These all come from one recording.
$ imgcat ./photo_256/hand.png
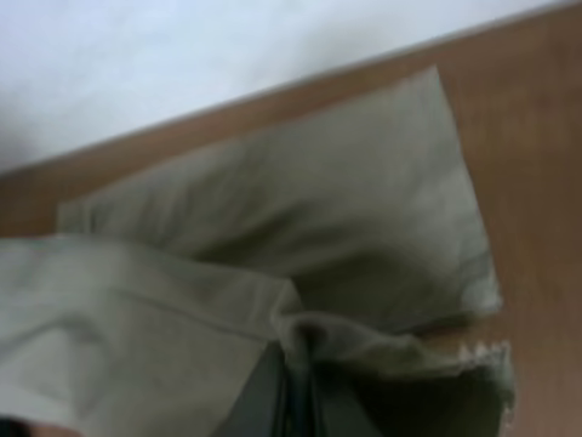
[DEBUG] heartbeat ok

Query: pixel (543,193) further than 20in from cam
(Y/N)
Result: N.
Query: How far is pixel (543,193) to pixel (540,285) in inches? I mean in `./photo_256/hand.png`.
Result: About 3.0in, straight-line.
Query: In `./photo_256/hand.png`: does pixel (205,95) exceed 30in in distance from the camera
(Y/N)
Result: N.
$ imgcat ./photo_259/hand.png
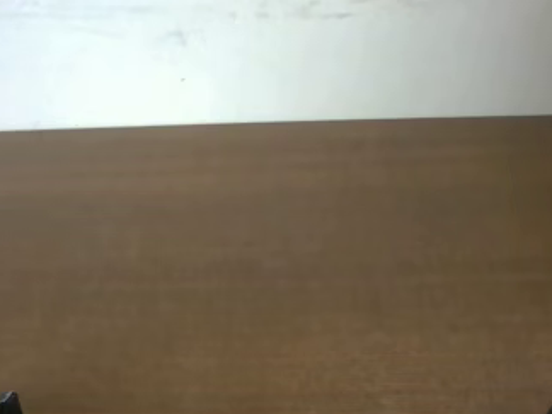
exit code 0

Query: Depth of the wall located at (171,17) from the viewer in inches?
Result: 22.2in from the camera.
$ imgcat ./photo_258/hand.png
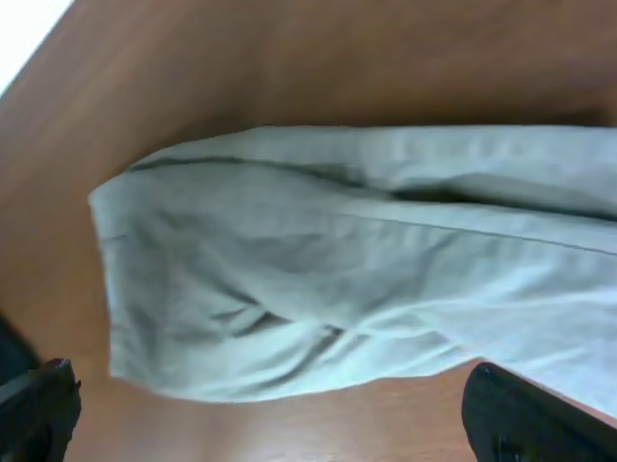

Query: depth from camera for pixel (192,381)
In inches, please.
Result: Pixel (192,381) sits about 15.6in away.
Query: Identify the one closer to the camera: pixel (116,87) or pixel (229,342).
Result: Pixel (229,342) is the nearer one.
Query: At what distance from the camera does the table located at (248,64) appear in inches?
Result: Close to 15.0in.
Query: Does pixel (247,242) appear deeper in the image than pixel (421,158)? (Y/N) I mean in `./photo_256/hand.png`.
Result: Y.
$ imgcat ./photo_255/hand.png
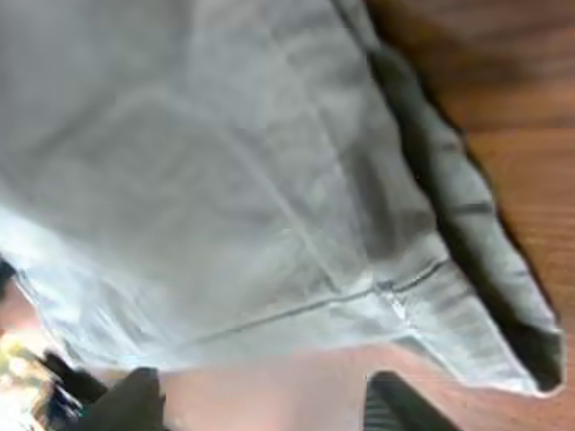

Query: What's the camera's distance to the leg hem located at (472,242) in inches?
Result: Somewhere near 5.1in.
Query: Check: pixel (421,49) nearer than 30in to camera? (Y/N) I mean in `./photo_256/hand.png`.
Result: Y.
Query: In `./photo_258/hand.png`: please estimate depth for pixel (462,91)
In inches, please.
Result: Its depth is about 11.7in.
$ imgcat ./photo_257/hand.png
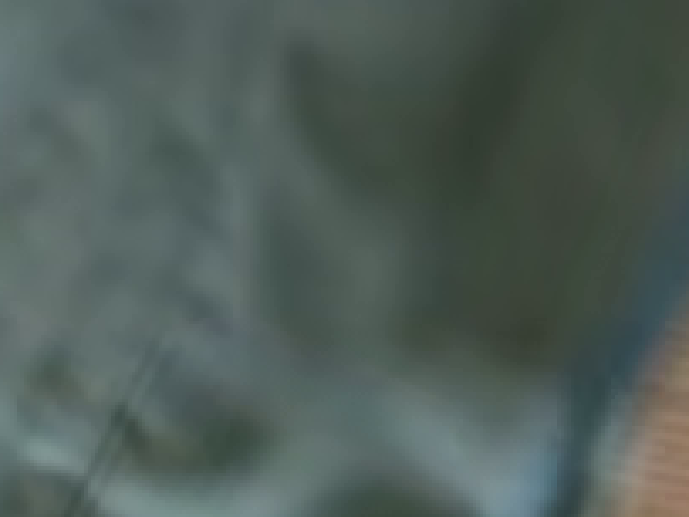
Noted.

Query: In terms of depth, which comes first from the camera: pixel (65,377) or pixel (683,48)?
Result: Pixel (683,48) is nearer the lens.
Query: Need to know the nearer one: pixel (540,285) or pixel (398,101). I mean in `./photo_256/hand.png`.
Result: Pixel (540,285) is the nearer one.
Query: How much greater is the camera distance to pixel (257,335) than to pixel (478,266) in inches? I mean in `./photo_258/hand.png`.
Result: Estimated 3.1in.
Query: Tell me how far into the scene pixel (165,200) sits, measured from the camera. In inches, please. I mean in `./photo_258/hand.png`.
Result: 16.0in from the camera.
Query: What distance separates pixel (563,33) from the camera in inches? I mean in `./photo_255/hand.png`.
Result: Roughly 3.6in from the viewpoint.
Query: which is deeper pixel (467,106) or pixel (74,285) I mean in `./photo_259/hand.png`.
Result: Pixel (467,106) is the farther one.
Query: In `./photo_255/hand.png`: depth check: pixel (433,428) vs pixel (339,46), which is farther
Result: Probably pixel (339,46).
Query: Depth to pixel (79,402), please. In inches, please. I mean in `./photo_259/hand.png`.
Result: It's roughly 12.0in from the lens.
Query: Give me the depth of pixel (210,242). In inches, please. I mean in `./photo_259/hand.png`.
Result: 17.1in or so.
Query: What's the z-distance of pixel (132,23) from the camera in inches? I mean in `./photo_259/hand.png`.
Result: Approximately 22.3in.
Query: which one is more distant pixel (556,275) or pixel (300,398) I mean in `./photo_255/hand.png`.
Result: Pixel (300,398), I'd say.
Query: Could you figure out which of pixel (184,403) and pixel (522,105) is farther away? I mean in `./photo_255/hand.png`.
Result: That's pixel (184,403).
